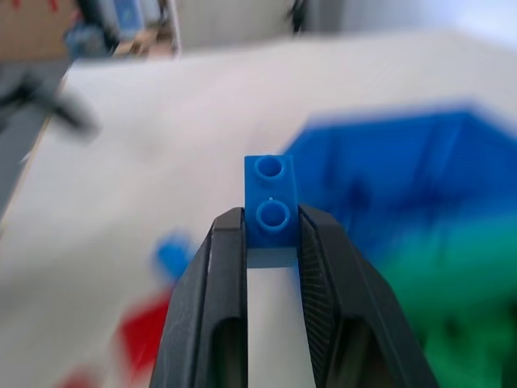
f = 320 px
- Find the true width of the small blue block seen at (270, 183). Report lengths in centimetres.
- roughly 1.6 cm
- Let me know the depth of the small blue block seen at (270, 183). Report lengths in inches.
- Looks like 4.0 in.
